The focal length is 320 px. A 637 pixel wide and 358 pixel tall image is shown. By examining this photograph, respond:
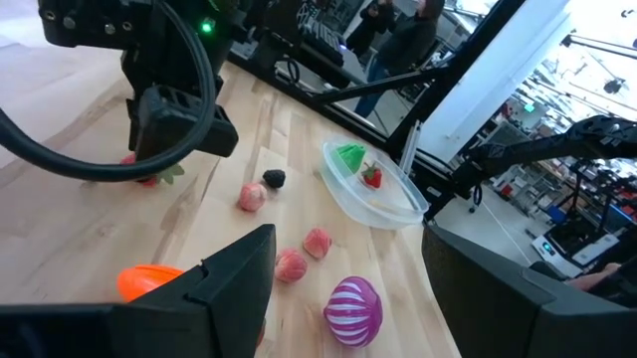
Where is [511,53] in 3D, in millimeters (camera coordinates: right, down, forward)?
(2028, -1381, 3409)

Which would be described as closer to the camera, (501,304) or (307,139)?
(501,304)

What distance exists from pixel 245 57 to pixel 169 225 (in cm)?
48.8

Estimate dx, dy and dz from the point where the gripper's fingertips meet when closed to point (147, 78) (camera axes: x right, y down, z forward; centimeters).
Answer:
(-12.4, -8.8, 10.1)

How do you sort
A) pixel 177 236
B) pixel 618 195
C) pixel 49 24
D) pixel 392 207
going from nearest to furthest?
pixel 49 24
pixel 177 236
pixel 392 207
pixel 618 195

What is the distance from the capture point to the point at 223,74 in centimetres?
59.3

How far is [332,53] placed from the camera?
0.97 metres

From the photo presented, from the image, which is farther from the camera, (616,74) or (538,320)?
(616,74)

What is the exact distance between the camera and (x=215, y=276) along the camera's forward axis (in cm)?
6.8

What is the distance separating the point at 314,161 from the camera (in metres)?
0.52

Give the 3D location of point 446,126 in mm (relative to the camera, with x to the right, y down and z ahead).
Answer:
(1485, -661, 3814)

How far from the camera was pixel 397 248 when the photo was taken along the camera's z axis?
0.46 m

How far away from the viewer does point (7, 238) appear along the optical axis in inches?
7.69

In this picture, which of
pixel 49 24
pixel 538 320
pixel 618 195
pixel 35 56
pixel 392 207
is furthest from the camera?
pixel 618 195

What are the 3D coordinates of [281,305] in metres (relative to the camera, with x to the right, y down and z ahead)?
(-0.034, 0.105, 0.273)

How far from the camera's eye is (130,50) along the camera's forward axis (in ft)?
0.68

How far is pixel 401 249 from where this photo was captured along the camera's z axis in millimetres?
465

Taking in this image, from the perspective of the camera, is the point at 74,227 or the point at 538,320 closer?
the point at 538,320

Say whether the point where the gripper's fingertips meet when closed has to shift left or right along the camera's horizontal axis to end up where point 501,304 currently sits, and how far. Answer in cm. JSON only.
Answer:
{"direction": "right", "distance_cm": 2.8}

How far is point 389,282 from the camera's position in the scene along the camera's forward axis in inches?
15.18

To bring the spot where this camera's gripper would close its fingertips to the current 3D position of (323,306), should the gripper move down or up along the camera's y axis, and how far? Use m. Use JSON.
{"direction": "down", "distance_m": 0.097}

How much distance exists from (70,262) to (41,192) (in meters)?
0.06

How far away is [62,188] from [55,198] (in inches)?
0.41

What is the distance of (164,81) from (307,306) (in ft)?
0.70

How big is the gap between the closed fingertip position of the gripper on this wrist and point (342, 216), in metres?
0.33

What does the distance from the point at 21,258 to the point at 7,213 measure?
0.04m

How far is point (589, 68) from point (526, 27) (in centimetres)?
128.8
